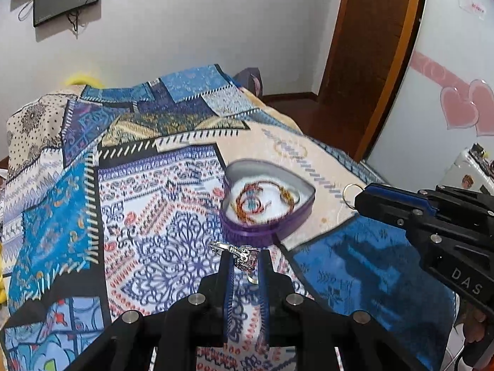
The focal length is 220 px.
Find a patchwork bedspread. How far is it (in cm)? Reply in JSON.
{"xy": [113, 195], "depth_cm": 22.2}
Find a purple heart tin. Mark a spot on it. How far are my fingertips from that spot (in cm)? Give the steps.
Where the fingertips would meet: at (246, 259), depth: about 13.1 cm
Purple heart tin: at (241, 234), depth: about 19.0 cm
Forward = object depth - fingertip depth = 19.0 - 13.1 = 5.9 cm
Right of the fingertips: about -0.4 cm
Down from the fingertips: about -0.7 cm
Total distance = sqrt(forward^2 + right^2 + down^2) = sqrt(5.9^2 + (-0.4)^2 + (-0.7)^2) = 6.0 cm
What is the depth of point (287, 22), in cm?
126.5
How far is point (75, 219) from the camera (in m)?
0.189
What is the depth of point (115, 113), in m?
0.470
